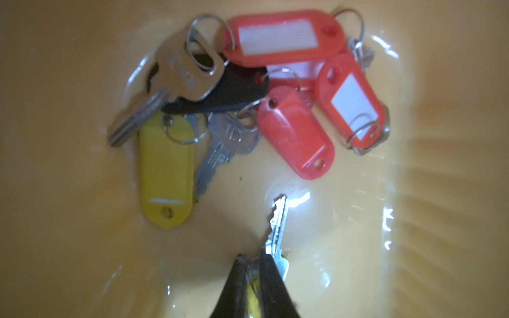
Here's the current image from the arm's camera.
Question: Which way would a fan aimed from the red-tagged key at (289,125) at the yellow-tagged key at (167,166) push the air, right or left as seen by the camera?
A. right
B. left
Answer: B.

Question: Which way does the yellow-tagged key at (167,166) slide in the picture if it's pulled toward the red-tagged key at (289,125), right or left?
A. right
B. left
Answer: A.

